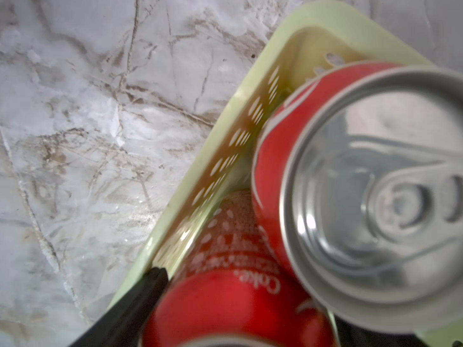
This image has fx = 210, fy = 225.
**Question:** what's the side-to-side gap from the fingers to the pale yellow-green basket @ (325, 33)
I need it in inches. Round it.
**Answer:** right by 1 in

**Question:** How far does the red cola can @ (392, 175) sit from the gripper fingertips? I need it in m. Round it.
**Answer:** roughly 0.07 m

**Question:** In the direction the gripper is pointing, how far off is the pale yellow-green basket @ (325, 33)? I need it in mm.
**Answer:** roughly 26 mm

